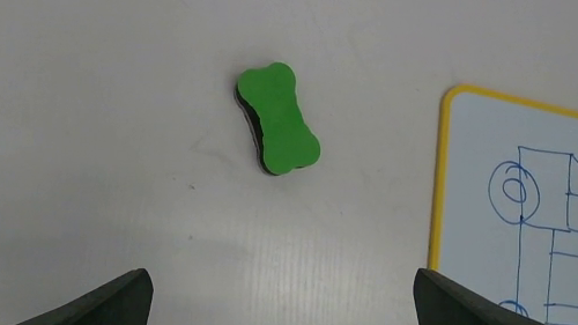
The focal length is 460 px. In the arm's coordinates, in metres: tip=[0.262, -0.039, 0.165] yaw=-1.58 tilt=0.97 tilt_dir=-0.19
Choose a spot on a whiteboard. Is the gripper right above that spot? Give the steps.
Whiteboard: at (539, 211)
Going straight down, the gripper lands at: (222, 267)
Error right in the image ≈ 0.258 m
Error up in the image ≈ 0.043 m
Image right, in the arm's axes = (cos(yaw), sin(yaw)) = (cos(-1.58), sin(-1.58)) = (-0.009, -1.000)
Image up, in the arm's axes = (-sin(yaw), cos(yaw)) = (1.000, -0.009)
Move = error right · image right + error up · image up = 0.258 · (-0.009, -1.000) + 0.043 · (1.000, -0.009) = (0.041, -0.258) m
Target = tip + move = (0.262, -0.039) + (0.041, -0.258) = (0.303, -0.297) m
Length of the move = √(0.041² + (-0.258)²) = 0.261 m
Lined up (within 0.02 m)? 0.261 ≥ 0.02, so no
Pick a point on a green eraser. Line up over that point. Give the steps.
Green eraser: at (287, 143)
Going straight down, the gripper lands at: (222, 267)
Error right in the image ≈ 0.041 m
Error up in the image ≈ 0.082 m
Image right, in the arm's axes = (cos(yaw), sin(yaw)) = (cos(-1.58), sin(-1.58)) = (-0.009, -1.000)
Image up, in the arm's axes = (-sin(yaw), cos(yaw)) = (1.000, -0.009)
Move = error right · image right + error up · image up = 0.041 · (-0.009, -1.000) + 0.082 · (1.000, -0.009) = (0.082, -0.042) m
Target = tip + move = (0.262, -0.039) + (0.082, -0.042) = (0.344, -0.081) m
Length of the move = √(0.082² + (-0.042)²) = 0.092 m
Already lined up (within 0.02 m)? 0.092 ≥ 0.02, so no
